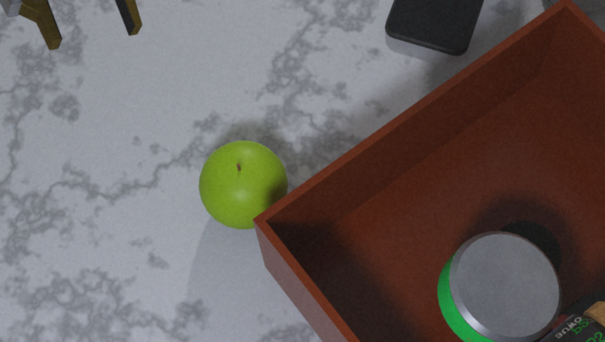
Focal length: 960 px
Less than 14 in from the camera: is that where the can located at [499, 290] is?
no
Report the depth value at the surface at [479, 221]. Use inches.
31.4 in
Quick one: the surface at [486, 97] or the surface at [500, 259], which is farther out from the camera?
the surface at [486, 97]
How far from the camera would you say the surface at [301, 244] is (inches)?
30.9 in
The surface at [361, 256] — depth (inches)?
31.1 in
